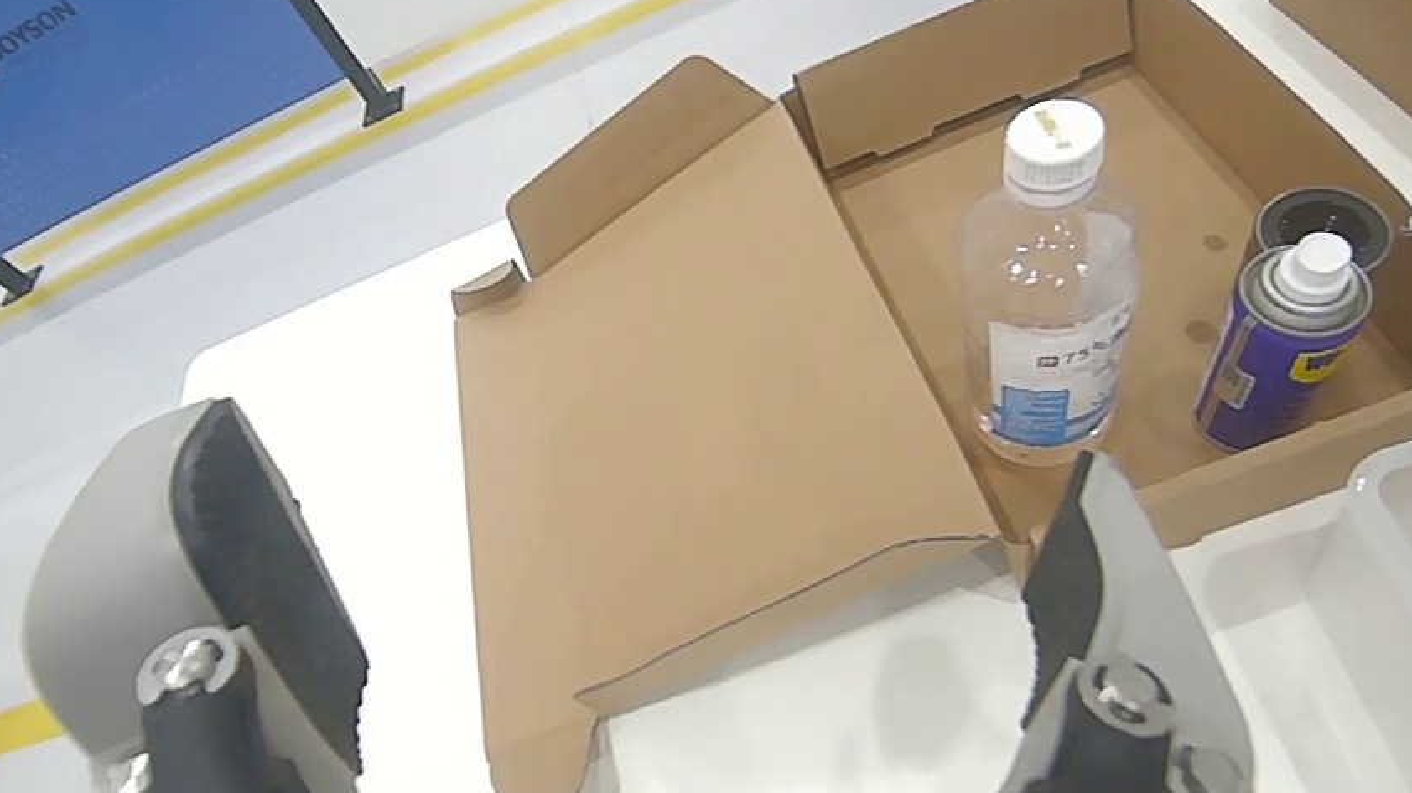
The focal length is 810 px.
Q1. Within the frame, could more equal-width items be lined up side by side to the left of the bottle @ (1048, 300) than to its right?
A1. Yes

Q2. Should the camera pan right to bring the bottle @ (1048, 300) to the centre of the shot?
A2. Yes

